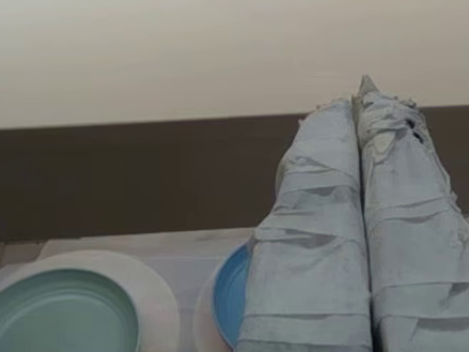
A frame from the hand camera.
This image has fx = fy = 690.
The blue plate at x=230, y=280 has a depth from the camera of 76.6 cm.
